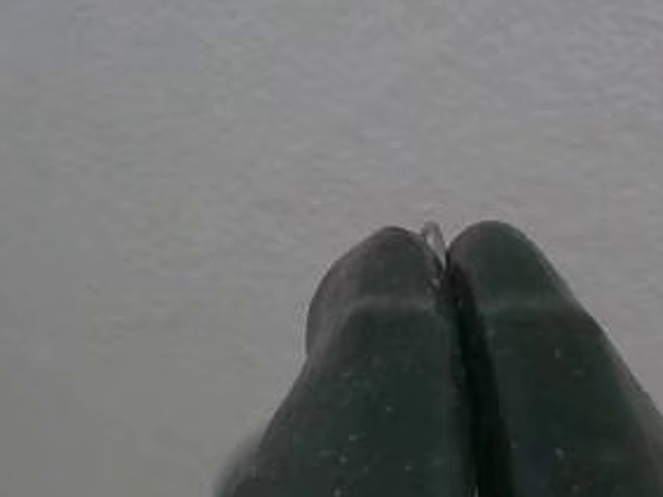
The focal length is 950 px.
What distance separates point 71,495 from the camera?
0.454 metres

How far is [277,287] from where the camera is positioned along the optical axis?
1.100ft

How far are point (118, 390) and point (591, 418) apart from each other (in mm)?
356

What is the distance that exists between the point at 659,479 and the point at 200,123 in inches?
10.71

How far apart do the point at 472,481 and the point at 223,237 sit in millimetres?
277

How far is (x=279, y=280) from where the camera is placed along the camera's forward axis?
33.3 centimetres

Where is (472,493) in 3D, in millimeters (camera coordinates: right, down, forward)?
(10, 16, 64)

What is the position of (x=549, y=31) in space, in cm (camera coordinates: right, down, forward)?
(5.8, -5.8, 25.0)

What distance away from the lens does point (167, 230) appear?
350mm

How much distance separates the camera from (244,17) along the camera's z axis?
0.963ft

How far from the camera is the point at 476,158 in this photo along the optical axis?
27.7 centimetres

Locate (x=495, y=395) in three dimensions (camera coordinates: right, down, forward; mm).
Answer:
(12, 11, 69)

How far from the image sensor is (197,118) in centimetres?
32.1

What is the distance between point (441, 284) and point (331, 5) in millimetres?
207

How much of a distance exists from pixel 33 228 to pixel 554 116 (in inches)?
8.77

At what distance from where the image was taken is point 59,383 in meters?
0.420

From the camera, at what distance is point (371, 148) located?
292 millimetres

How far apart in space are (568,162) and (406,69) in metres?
0.054
